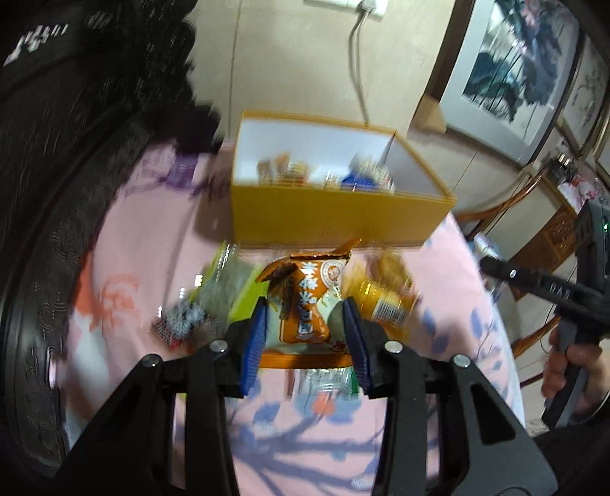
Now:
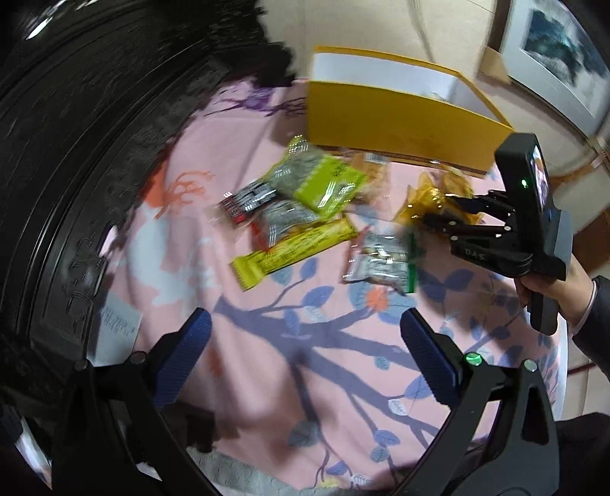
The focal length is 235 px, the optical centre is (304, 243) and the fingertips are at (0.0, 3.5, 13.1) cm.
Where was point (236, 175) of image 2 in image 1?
[164, 283]
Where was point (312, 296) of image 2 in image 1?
[262, 412]
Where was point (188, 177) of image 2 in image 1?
[115, 286]
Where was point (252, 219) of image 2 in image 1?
[187, 341]
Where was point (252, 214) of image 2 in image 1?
[185, 339]
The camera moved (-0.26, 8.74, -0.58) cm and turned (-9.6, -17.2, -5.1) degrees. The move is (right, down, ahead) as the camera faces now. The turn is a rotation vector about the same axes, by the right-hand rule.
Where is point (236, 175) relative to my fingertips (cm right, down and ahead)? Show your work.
Match in image 1: (164, 283)
Lens distortion: too large to triangulate
Estimated depth ≈ 31.9 cm
Right of the camera ≈ -9.7 cm
Down from the camera ≈ -9.7 cm
Offset = (right, down, depth) - fingertips = (-9.7, -9.7, 31.9) - (0.0, 3.5, 13.1) = (-9.7, -13.2, 18.8) cm
Would closing now pinch that exact spot? no
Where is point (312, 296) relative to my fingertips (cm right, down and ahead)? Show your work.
Match in image 1: (262, 412)
Lens distortion: too large to triangulate
Estimated depth ≈ 23.5 cm
Right of the camera = (x - centre x) · depth / focal length = (312 - 304) · 23.5 / 235 = 0.8 cm
Down from the camera = (y - centre y) · depth / focal length = (296 - 243) · 23.5 / 235 = 5.3 cm
Offset = (right, down, depth) - fingertips = (0.8, 5.3, 23.5) - (0.0, 3.5, 13.1) = (0.8, 1.8, 10.4) cm
Would closing now pinch that exact spot? no
